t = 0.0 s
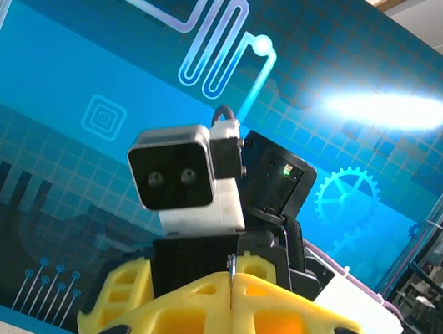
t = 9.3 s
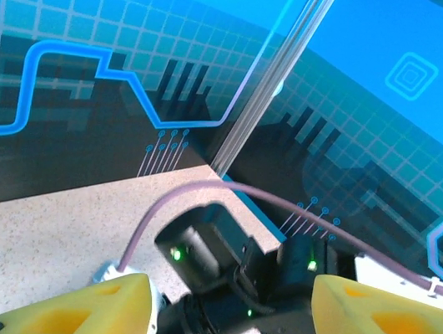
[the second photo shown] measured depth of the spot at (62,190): 24.7 inches.
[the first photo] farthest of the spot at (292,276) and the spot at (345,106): The spot at (345,106).
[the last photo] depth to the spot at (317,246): 11.2 inches.
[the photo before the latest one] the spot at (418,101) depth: 27.2 inches.
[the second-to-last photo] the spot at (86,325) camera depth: 5.4 inches.
